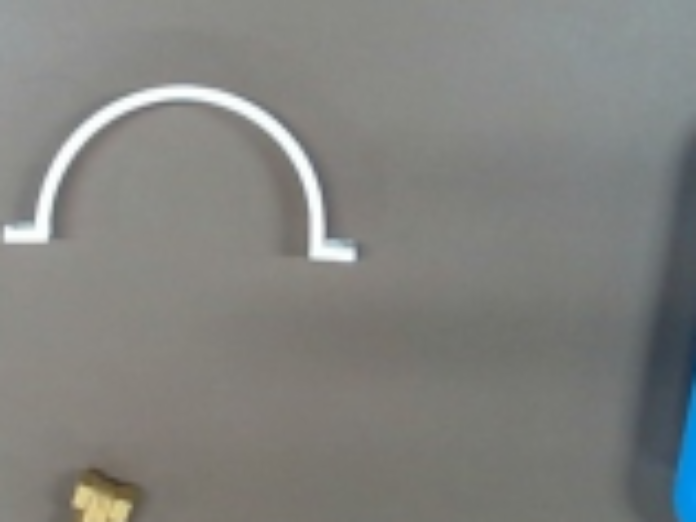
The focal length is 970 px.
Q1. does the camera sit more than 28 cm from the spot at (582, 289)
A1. yes

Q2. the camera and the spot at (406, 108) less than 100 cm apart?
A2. yes

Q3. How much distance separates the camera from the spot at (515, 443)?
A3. approx. 61.4 cm

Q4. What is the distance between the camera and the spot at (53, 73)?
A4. approx. 52.6 cm

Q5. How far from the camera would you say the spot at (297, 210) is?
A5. approx. 56.4 cm

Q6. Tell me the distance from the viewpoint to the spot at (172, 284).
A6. approx. 56.0 cm

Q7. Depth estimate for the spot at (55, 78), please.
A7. approx. 52.6 cm

